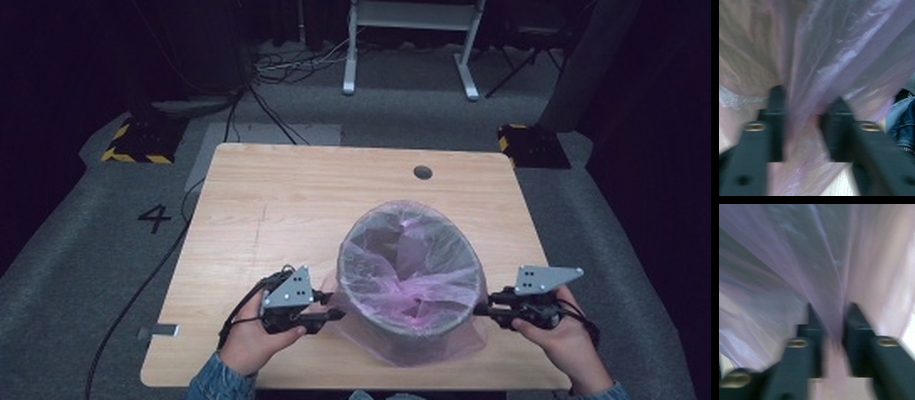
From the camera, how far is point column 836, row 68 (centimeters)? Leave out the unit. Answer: 9.3
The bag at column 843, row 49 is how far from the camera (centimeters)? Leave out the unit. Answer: 9.1
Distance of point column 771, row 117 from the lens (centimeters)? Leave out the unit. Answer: 7.6
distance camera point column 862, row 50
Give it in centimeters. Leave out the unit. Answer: 9.3
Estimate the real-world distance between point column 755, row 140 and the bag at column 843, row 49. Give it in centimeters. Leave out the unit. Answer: 6.0
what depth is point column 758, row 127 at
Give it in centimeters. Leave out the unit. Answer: 7.0
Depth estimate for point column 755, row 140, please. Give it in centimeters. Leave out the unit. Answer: 6.3
